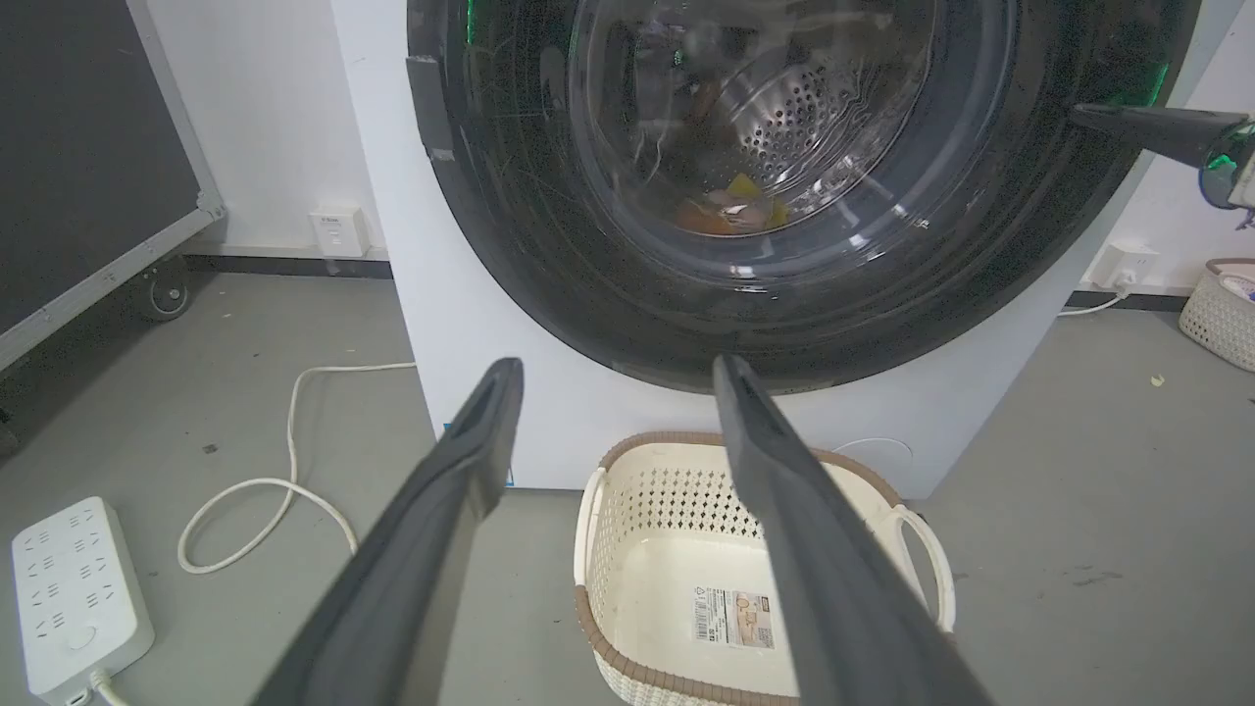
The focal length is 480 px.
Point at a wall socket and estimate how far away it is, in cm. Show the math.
Location: (1130, 258)
Endpoints: (1114, 288), (1134, 243)
Span in pixels = sqrt((1134 - 1114)**2 + (288 - 243)**2) = 49 px
True span ~ 9.9 cm
Depth = focal length * true span / span in pixels = 480 * 9.9 / 49 = 97.0 cm
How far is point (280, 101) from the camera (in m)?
0.842
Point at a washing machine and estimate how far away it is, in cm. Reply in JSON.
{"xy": [786, 182], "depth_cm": 40.3}
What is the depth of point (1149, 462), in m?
0.692
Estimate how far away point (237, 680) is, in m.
0.441
